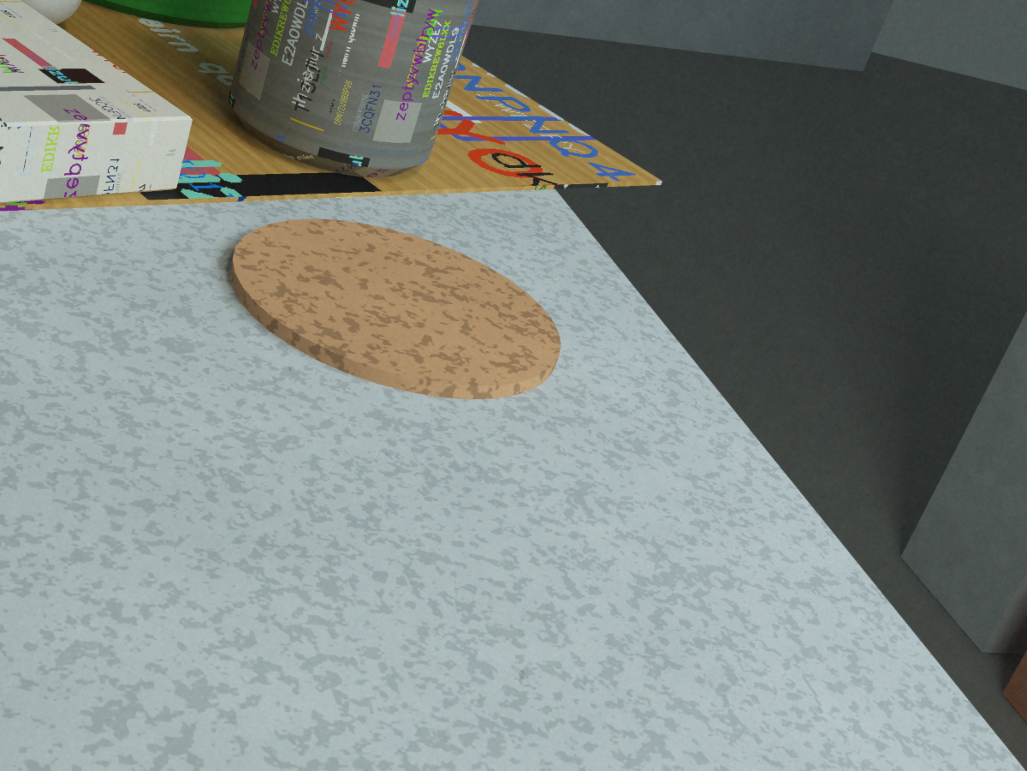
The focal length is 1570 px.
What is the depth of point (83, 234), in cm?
41.5
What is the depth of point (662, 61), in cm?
489.9
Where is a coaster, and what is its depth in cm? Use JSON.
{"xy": [394, 308], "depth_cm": 42.6}
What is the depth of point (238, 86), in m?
0.51
